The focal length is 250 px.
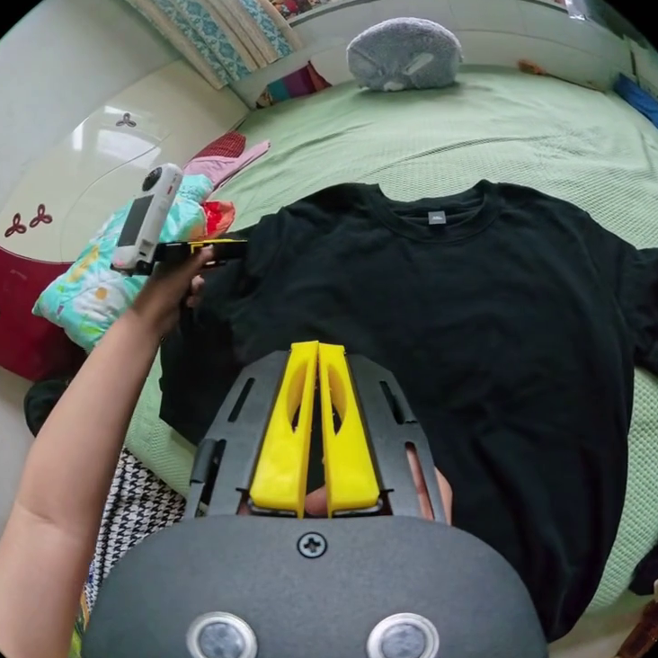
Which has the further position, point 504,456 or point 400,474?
point 504,456

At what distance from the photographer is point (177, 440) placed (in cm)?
37.3

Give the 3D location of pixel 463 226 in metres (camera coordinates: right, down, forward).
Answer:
(0.186, -0.144, 0.308)

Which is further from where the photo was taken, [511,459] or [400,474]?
[511,459]

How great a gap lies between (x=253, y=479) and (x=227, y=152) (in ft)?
3.889

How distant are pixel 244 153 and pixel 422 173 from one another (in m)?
0.775

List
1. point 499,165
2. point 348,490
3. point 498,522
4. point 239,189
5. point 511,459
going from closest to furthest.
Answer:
point 348,490 < point 498,522 < point 511,459 < point 499,165 < point 239,189

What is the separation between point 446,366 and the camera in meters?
0.256

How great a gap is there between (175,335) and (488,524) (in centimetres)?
49.0

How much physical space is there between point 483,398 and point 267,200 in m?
0.625

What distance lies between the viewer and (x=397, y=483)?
0.192 ft

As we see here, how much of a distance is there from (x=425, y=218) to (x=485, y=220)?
8.7 centimetres

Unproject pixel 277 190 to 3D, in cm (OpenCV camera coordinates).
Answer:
(-13.1, -36.4, 59.7)

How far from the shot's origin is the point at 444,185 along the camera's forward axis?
1.193 feet

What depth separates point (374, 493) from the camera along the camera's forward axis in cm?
5.7

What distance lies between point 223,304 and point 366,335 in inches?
8.88

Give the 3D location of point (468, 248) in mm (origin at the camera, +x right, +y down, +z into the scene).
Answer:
(185, -110, 298)

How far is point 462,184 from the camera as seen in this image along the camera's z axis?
1.150ft

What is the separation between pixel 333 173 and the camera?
51.2 centimetres

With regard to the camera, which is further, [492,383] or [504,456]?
[492,383]

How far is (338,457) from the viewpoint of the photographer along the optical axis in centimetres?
6.7

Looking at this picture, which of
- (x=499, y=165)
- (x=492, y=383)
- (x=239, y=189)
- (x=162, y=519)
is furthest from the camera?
(x=239, y=189)

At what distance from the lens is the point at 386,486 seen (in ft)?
0.189
